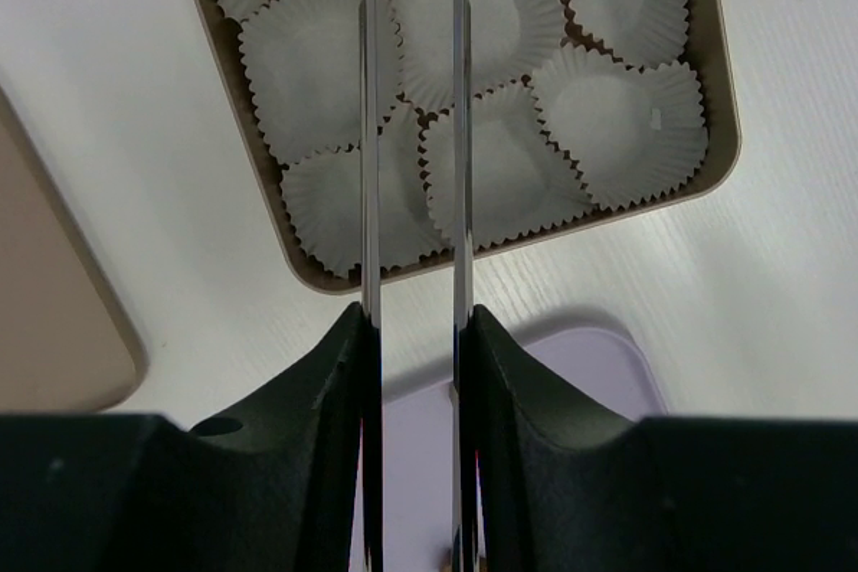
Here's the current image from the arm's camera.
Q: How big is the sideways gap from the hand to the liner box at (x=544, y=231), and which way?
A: 5.3 cm to the right.
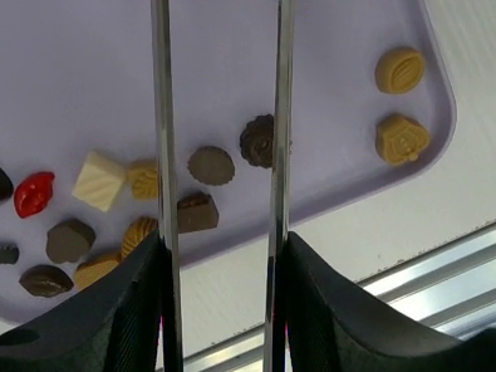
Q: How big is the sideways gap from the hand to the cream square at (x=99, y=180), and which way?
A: 7.0 cm to the left.
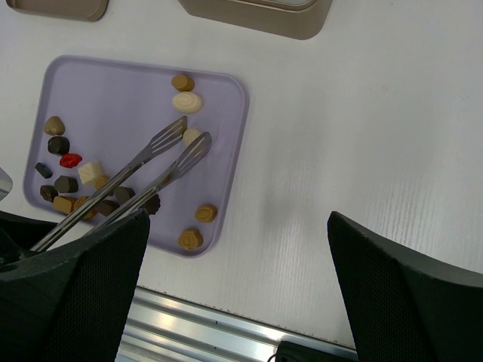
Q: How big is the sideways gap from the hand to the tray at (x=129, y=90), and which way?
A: 14.8 cm to the left.
